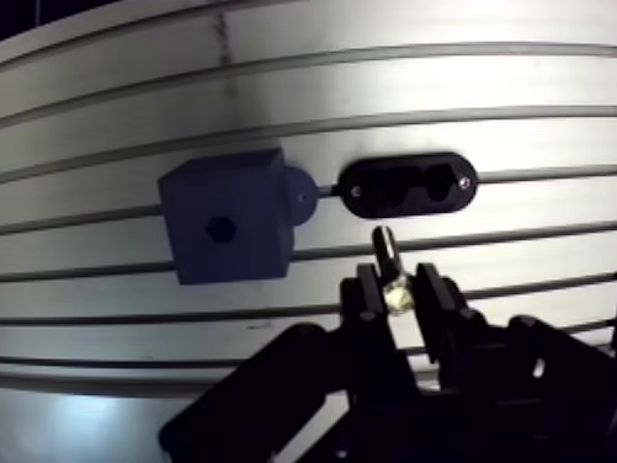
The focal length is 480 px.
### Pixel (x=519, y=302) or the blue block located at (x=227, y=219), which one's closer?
the blue block located at (x=227, y=219)

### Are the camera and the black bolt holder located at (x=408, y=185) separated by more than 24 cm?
yes

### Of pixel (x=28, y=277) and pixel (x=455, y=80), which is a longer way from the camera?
pixel (x=28, y=277)

